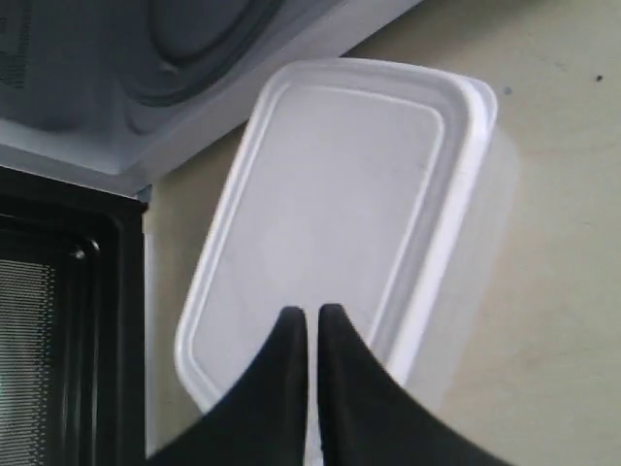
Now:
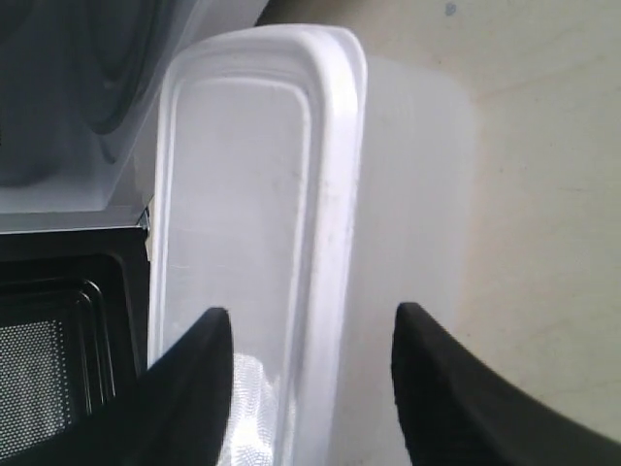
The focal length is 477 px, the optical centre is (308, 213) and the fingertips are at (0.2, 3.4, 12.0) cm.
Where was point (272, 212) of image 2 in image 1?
[389, 189]
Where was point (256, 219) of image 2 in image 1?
[368, 194]
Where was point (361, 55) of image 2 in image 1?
[494, 99]
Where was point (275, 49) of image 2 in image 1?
[414, 80]
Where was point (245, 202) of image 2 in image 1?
[355, 181]
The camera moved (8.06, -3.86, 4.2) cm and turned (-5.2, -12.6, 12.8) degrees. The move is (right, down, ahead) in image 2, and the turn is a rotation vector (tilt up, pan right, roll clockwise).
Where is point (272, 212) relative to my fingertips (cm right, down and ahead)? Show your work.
Same point in image 1: (389, 189)
Lens distortion: small
With the camera's turn undone = (389, 189) rotated by (5.2, 12.6, -12.8) degrees = (491, 112)
Shift in x = 491 - 272 = 219 px
Pixels from centre = 491 - 308 = 183 px
Depth = (focal length × move right - pixels from centre × move ahead) / shift = (477 × 8.06 - 183 × 4.2) / 219 = (3844.62 - 768.6) / 219 = 3076.02 / 219 = 14.0 cm
Right of the camera = (x - centre x) × depth / focal length = (272 - 308) × 14.0 / 477 = -1.1 cm
Down from the camera = (y - centre y) × depth / focal length = (212 - 213) × 14.0 / 477 = 0.0 cm
Offset = (right, down, depth) - fingertips = (-1.1, 0.0, 14.0) - (0.2, 3.4, 12.0) = (-1.3, -3.4, 2.0) cm
Between the fingers? no
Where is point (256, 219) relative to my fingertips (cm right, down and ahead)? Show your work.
Same point in image 1: (368, 194)
Lens distortion: small
With the camera's turn undone = (368, 194) rotated by (5.2, 12.6, -12.8) degrees = (468, 122)
Shift in x = 468 - 256 = 212 px
Pixels from centre = 468 - 308 = 160 px
Depth = (focal length × move right - pixels from centre × move ahead) / shift = (477 × 8.06 - 160 × 4.2) / 212 = (3844.62 - 672) / 212 = 3172.62 / 212 = 15.0 cm
Right of the camera = (x - centre x) × depth / focal length = (256 - 308) × 15.0 / 477 = -1.6 cm
Down from the camera = (y - centre y) × depth / focal length = (219 - 213) × 15.0 / 477 = 0.2 cm
Offset = (right, down, depth) - fingertips = (-1.6, 0.2, 15.0) - (0.2, 3.4, 12.0) = (-1.8, -3.2, 3.0) cm
Between the fingers? no
